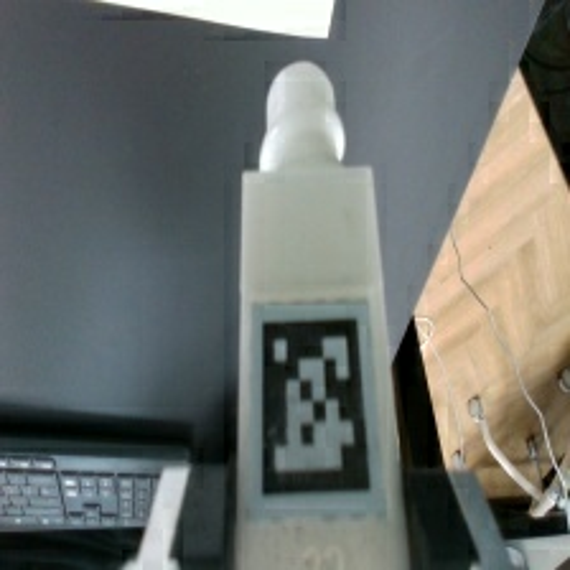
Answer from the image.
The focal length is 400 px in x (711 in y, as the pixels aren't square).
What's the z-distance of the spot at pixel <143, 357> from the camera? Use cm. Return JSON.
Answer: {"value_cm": 39.9}
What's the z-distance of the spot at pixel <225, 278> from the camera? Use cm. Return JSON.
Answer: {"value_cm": 35.7}
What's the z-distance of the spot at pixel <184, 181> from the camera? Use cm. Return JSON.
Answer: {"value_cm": 30.2}
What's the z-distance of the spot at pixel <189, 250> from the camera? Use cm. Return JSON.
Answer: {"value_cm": 33.6}
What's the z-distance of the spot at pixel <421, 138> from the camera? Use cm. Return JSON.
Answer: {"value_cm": 30.7}
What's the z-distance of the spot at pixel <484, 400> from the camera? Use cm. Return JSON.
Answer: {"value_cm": 227.6}
